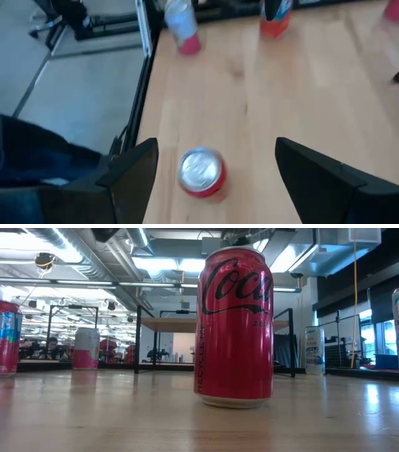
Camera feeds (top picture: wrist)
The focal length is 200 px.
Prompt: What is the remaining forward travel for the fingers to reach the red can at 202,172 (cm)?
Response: About 11 centimetres along the axis.

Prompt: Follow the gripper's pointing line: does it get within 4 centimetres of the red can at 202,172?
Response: No.

